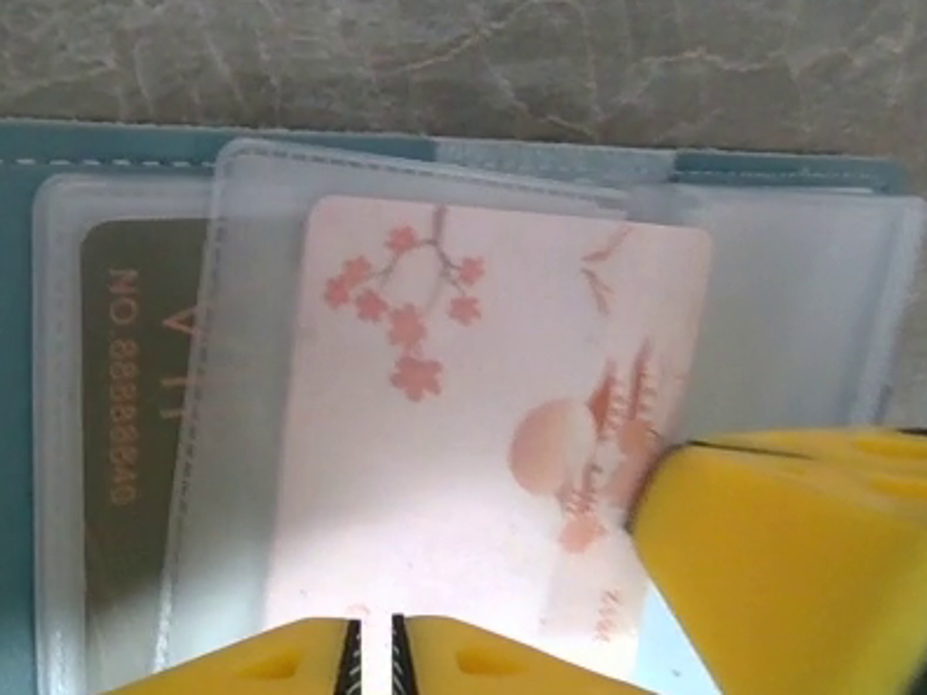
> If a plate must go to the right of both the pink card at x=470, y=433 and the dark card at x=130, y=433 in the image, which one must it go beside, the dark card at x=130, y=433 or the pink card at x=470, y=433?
the pink card
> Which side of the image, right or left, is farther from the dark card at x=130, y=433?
right
